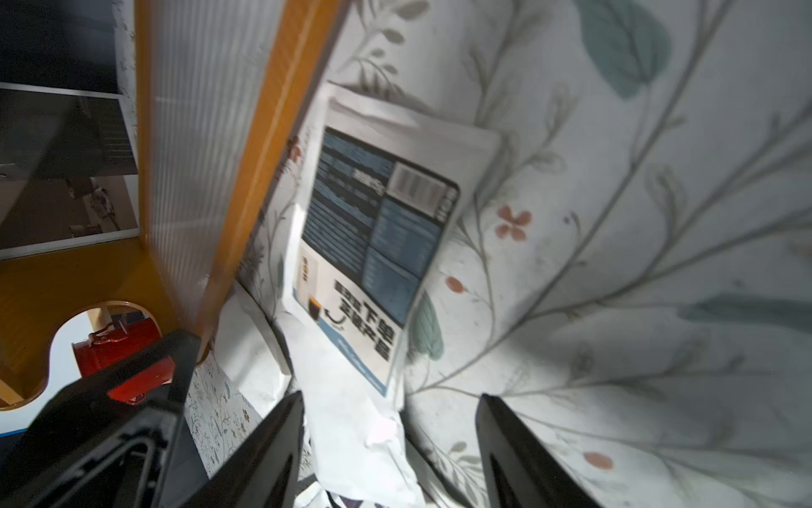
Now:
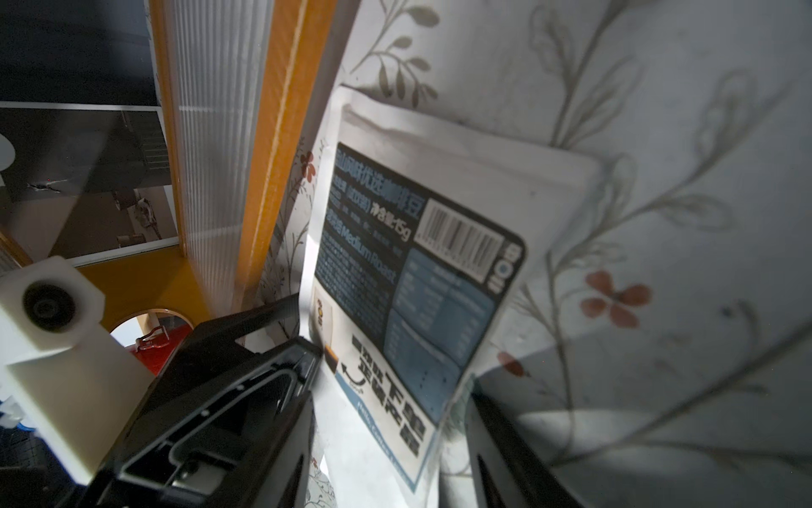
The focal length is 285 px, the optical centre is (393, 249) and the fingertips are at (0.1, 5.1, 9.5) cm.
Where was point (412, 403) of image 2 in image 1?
[384, 317]
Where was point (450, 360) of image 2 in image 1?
[411, 275]
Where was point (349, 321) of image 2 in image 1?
[333, 268]
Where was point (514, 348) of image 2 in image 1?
[456, 272]
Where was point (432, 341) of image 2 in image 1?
[399, 264]
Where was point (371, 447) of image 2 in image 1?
[349, 379]
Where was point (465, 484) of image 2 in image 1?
[424, 398]
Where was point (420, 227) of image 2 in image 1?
[391, 183]
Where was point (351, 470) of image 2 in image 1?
[329, 408]
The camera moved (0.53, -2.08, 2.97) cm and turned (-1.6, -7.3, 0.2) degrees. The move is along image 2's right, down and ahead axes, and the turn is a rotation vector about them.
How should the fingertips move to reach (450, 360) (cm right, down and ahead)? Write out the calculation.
Match in image 1: (411, 275)
Lens distortion: small
Without the rotation = (411, 275) rotated by (1.6, 7.3, -0.2) degrees = (448, 267)
Disparity in y = 267 - 360 = -93 px
Pixels from centre = 267 - 249 = 18 px
Depth = (focal length * move down - pixels from centre * move ahead) / disparity = (285 * (-2.08) - 18 * 2.97) / (-93) = (-592.8 - 53.46) / (-93) = -646.26 / (-93) = 6.9 cm
Right of the camera: about 1.4 cm
Down from the camera: about 2.5 cm
Offset = (right, down, depth) - fingertips = (1.4, 2.5, 6.9) - (0.1, 5.1, 9.5) = (1.3, -2.6, -2.6) cm
Would closing now pinch that exact spot? no
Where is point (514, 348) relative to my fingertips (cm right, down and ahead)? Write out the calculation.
Match in image 1: (456, 272)
Lens distortion: small
Without the rotation = (456, 272) rotated by (1.6, 7.3, -0.2) degrees = (495, 264)
Disparity in y = 264 - 348 = -84 px
Pixels from centre = 264 - 249 = 15 px
Depth = (focal length * move down - pixels from centre * move ahead) / disparity = (285 * (-2.08) - 15 * 2.97) / (-84) = (-592.8 - 44.55) / (-84) = -637.35 / (-84) = 7.6 cm
Right of the camera = (x - centre x) * depth / focal length = (514 - 393) * 7.6 / 285 = 3.2 cm
Down from the camera = (y - centre y) * depth / focal length = (348 - 249) * 7.6 / 285 = 2.6 cm
Offset = (right, down, depth) - fingertips = (3.2, 2.6, 7.6) - (0.1, 5.1, 9.5) = (3.1, -2.5, -1.9) cm
Would closing now pinch that exact spot? no
